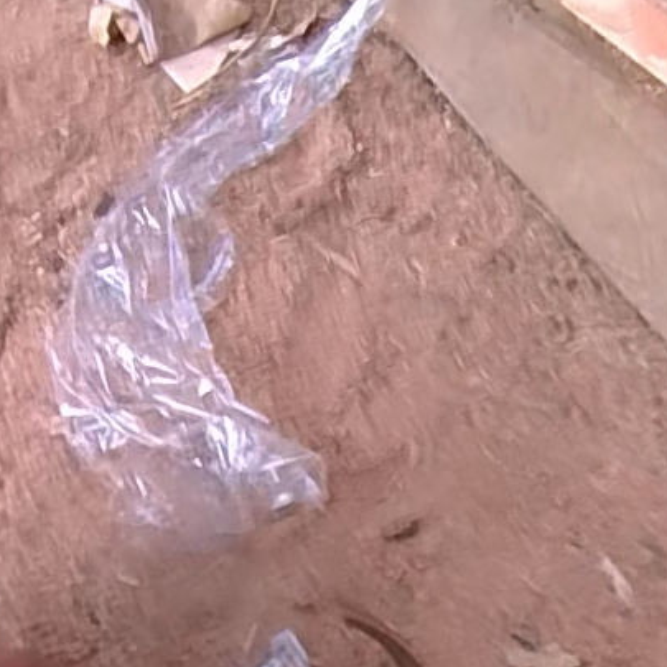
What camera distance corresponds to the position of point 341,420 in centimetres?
73.0

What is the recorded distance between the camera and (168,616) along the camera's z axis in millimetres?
637

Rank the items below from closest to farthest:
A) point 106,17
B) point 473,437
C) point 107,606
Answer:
point 107,606 < point 473,437 < point 106,17

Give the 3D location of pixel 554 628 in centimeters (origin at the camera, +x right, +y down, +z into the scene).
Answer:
(14.8, 19.7, 63.2)

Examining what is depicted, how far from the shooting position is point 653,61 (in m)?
0.701

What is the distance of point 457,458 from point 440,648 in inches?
5.63

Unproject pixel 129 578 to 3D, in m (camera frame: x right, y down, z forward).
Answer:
(-0.143, 0.171, 0.651)

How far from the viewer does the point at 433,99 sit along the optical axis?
957 mm

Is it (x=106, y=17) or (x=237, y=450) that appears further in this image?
(x=106, y=17)

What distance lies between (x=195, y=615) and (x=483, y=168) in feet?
1.595

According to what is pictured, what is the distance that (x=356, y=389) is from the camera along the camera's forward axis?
747 mm

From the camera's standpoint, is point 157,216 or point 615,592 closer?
point 615,592

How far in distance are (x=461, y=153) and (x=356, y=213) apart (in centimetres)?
12.1

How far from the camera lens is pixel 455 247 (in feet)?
2.730

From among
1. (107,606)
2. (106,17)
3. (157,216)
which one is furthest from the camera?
(106,17)

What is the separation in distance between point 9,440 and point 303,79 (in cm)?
46.8

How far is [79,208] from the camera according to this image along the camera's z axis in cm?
87.8

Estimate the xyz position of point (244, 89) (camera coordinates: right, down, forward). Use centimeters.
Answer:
(-9.4, -25.8, 96.7)

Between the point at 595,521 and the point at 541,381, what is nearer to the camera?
the point at 595,521

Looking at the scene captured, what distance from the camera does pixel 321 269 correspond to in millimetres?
824

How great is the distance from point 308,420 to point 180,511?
0.122m

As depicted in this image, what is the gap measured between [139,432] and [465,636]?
285 millimetres

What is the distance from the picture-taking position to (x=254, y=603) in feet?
2.116
